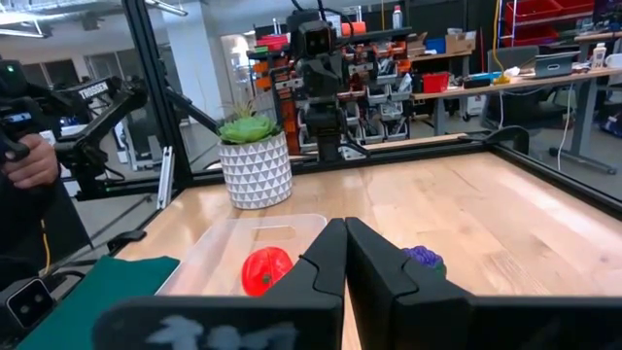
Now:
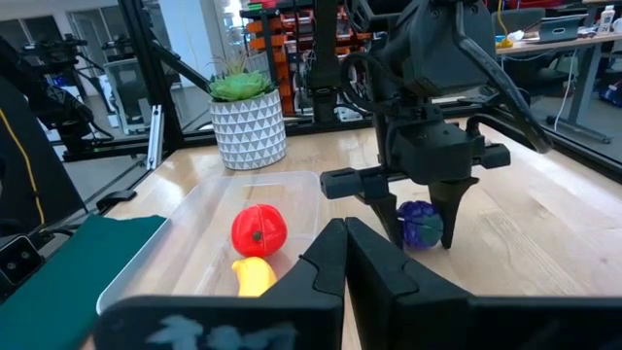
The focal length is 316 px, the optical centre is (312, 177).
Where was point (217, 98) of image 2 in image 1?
[226, 141]
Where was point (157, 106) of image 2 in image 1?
[169, 147]
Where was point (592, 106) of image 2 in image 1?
[593, 137]
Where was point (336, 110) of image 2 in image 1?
[340, 149]
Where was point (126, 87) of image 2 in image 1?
[137, 124]
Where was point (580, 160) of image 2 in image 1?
[581, 198]
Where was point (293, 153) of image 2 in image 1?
[298, 191]
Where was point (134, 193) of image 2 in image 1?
[144, 234]
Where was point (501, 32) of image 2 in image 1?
[498, 69]
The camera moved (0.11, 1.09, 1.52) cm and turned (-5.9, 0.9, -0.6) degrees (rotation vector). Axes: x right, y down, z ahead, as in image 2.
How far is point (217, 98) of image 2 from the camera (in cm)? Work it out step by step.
In image 1: (226, 141)
Lens distortion: small
Corrected for the turn = (226, 141) rotated by (5.9, -0.9, 0.6) degrees = (220, 106)
Disparity in y = 106 - 98 = 8 px, too small to triangulate
Estimated depth: about 54.8 cm
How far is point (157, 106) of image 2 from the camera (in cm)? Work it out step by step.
In image 1: (169, 147)
Lens distortion: small
Corrected for the turn = (169, 147) rotated by (5.9, -0.9, 0.6) degrees = (161, 112)
Disparity in y = 112 - 106 = 6 px, too small to triangulate
Estimated depth: about 69.5 cm
